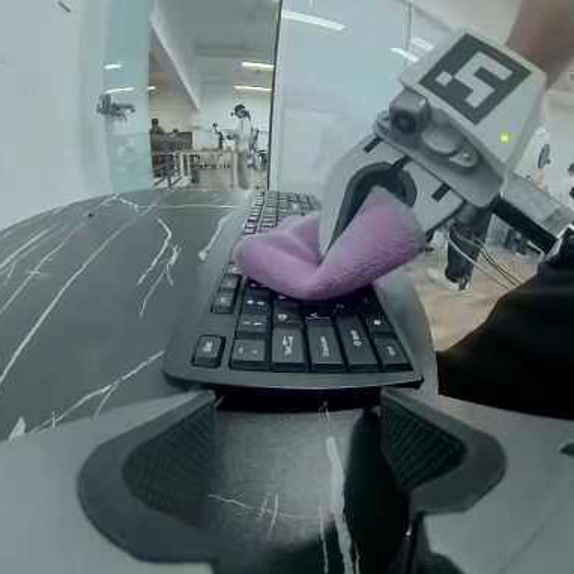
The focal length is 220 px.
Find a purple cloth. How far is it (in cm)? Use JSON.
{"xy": [383, 236], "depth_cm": 12.6}
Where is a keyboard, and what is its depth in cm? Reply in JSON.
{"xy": [239, 332], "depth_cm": 11.7}
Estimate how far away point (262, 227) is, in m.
0.26
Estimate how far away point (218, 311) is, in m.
0.13
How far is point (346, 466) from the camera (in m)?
0.09
